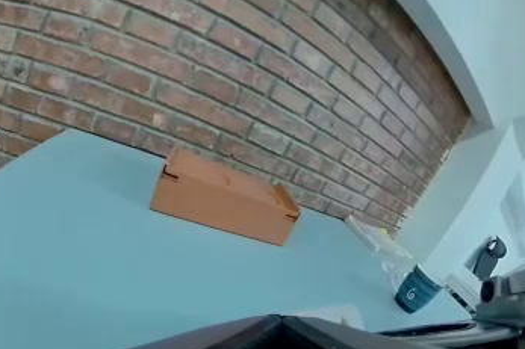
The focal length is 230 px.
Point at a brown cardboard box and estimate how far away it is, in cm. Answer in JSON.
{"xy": [198, 189], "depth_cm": 32.4}
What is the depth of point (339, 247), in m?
0.569
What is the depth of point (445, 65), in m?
0.568
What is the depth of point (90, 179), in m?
0.300
